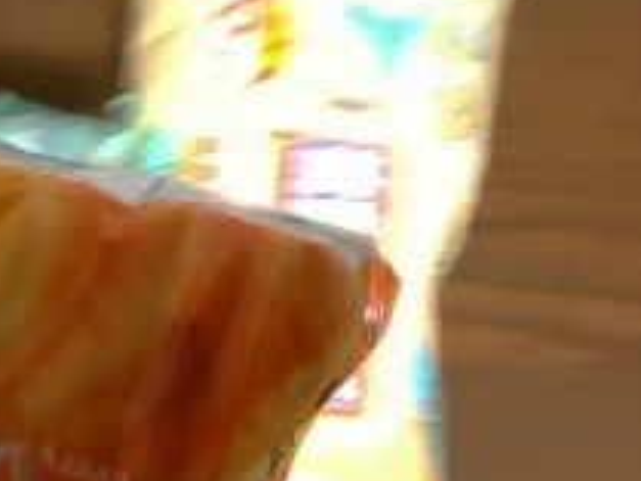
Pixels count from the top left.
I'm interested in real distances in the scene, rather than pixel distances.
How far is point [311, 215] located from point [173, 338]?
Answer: I get 209 millimeters.
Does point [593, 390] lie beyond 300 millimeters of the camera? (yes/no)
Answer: yes
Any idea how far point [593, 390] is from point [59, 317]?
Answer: That's roughly 347 millimeters.
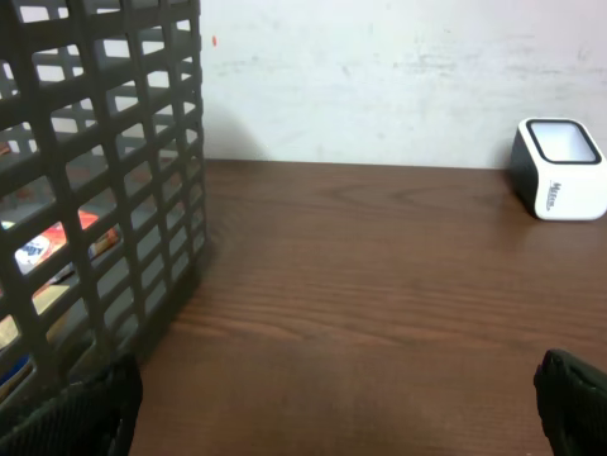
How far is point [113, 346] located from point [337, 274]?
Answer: I get 200 millimeters.
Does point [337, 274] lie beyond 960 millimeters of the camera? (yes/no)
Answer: no
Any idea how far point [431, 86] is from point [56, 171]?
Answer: That's roughly 491 millimeters.
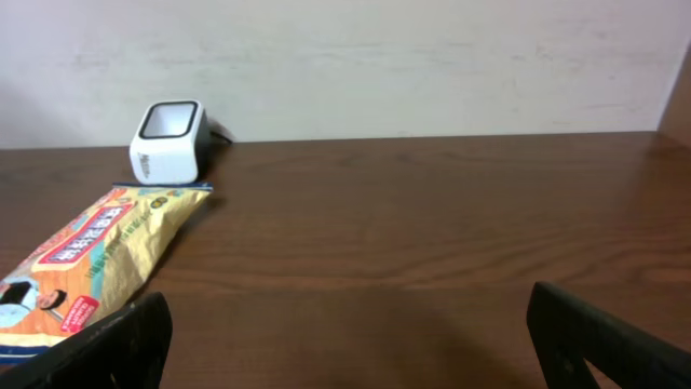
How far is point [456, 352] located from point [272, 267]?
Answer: I get 181 millimeters.
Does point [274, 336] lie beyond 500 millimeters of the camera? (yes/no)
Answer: no
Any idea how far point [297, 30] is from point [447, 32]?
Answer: That's roughly 227 millimeters.
